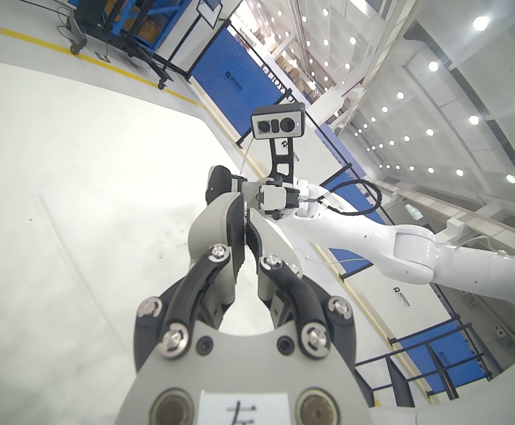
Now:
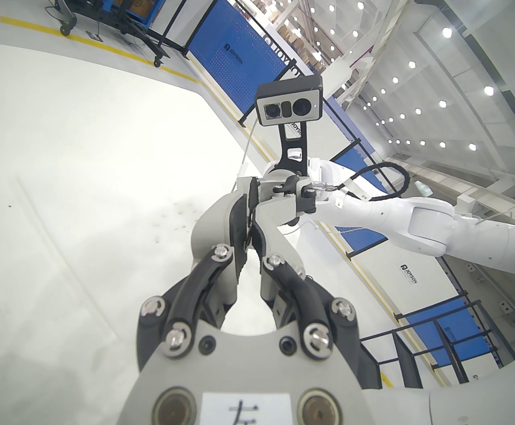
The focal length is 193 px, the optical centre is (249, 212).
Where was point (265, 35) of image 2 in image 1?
[263, 65]
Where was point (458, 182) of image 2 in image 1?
[447, 206]
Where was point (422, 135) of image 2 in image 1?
[411, 160]
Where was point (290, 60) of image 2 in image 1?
[286, 89]
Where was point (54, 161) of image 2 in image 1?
[73, 180]
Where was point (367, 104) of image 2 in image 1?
[359, 131]
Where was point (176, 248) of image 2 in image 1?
[176, 264]
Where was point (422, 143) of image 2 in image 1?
[411, 168]
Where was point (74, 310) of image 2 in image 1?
[84, 316]
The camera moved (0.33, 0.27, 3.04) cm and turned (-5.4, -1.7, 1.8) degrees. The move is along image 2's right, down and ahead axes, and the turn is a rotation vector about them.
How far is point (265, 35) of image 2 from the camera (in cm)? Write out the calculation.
Match in image 1: (263, 65)
Lens distortion: too large to triangulate
Depth ≈ 256.9 cm
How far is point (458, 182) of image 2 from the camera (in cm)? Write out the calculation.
Match in image 1: (447, 206)
Lens distortion: too large to triangulate
Depth ≈ 447.3 cm
